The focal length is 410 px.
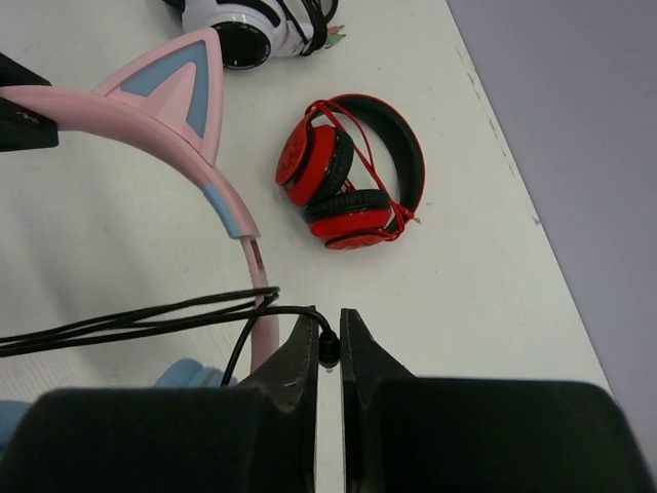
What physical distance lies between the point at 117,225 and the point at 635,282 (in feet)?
2.054

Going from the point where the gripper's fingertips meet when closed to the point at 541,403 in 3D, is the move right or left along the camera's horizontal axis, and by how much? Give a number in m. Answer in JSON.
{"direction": "right", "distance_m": 0.019}

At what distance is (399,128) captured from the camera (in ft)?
1.558

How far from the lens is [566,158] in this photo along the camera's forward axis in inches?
21.19

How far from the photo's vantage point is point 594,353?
62.3 cm

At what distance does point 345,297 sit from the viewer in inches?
17.97

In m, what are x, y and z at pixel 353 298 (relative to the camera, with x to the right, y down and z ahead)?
(0.023, 0.056, 0.461)

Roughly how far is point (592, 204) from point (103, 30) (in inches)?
23.91

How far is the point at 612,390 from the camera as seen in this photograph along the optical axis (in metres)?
0.630

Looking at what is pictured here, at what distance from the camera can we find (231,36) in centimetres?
36.8

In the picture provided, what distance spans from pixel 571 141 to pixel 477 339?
11.29 inches

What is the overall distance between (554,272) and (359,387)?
0.626 meters

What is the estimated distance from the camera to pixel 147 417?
3.2cm

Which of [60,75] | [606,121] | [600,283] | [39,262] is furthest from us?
[600,283]

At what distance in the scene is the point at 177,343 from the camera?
1.242 ft

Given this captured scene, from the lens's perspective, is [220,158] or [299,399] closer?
[299,399]

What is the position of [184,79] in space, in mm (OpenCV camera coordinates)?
(-56, -64, 150)

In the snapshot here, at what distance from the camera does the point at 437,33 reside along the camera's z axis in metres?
0.566

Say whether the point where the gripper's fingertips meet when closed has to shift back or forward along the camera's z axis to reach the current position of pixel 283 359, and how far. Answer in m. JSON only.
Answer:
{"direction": "back", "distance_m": 0.055}

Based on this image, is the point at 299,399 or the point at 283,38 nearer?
the point at 299,399

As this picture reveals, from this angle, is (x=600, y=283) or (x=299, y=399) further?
(x=600, y=283)

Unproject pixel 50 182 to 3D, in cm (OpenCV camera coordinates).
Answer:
(-24.9, -5.9, 35.2)

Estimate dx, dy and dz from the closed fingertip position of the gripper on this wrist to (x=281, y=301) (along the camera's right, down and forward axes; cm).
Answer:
(-5.3, 3.1, 27.6)

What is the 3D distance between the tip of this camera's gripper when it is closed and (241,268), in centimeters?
27.9

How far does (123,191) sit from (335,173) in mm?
199

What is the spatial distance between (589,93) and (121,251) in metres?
0.550

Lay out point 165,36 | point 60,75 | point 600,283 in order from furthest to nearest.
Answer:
1. point 600,283
2. point 165,36
3. point 60,75
